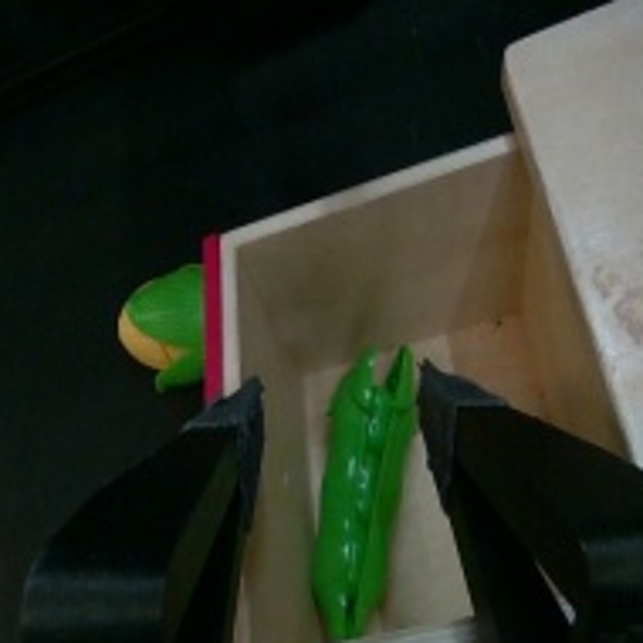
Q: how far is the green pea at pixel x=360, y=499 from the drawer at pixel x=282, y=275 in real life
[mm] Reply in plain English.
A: Measured point to point, the drawer at pixel x=282, y=275 and the green pea at pixel x=360, y=499 are 72 mm apart.
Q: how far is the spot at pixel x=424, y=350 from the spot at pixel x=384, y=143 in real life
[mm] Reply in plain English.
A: Measured point to point, the spot at pixel x=384, y=143 and the spot at pixel x=424, y=350 are 115 mm apart.
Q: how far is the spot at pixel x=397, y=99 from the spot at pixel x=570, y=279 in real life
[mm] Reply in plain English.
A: Measured point to point, the spot at pixel x=570, y=279 and the spot at pixel x=397, y=99 are 215 mm apart.
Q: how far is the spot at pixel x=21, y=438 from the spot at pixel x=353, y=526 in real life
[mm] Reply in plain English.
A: Measured point to point, the spot at pixel x=353, y=526 and the spot at pixel x=21, y=438 are 218 mm apart.
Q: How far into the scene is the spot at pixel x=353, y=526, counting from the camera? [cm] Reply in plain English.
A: The depth of the spot at pixel x=353, y=526 is 20.3 cm.
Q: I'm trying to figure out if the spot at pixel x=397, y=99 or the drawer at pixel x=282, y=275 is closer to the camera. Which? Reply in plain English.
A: Out of the spot at pixel x=397, y=99 and the drawer at pixel x=282, y=275, closest to the camera is the drawer at pixel x=282, y=275.
